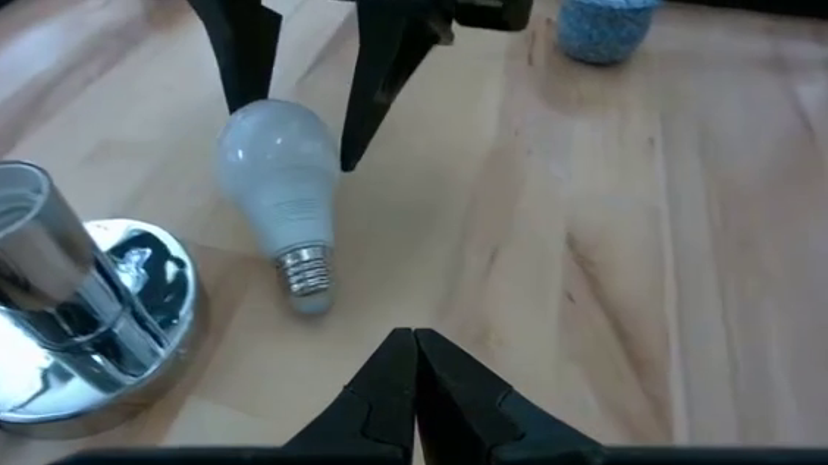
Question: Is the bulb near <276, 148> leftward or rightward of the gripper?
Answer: left

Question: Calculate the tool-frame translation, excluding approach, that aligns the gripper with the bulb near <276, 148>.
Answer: Left: 50 mm, up: 34 mm

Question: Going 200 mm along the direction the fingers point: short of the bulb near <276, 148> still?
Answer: No

